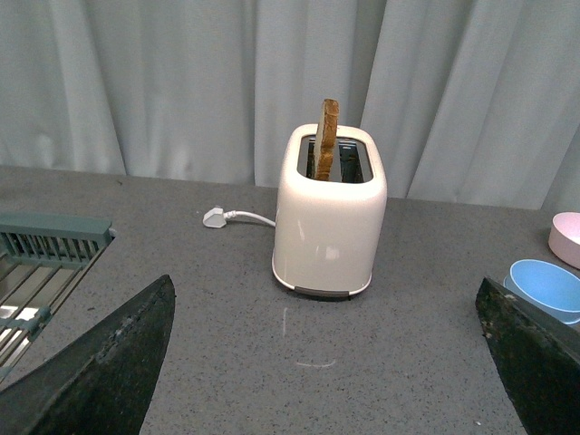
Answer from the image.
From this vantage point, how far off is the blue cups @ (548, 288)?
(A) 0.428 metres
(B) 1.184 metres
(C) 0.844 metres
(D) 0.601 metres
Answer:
(A) 0.428 metres
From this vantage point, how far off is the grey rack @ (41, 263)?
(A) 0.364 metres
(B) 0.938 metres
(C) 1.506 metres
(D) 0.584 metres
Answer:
(D) 0.584 metres
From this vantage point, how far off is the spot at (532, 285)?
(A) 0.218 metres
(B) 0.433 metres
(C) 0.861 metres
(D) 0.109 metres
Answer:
(B) 0.433 metres
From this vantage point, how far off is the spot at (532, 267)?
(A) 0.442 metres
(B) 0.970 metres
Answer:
(A) 0.442 metres
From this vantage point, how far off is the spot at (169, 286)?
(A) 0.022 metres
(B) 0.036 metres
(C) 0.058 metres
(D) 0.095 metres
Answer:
(D) 0.095 metres
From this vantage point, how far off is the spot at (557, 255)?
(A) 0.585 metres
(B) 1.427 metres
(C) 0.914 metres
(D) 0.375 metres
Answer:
(A) 0.585 metres
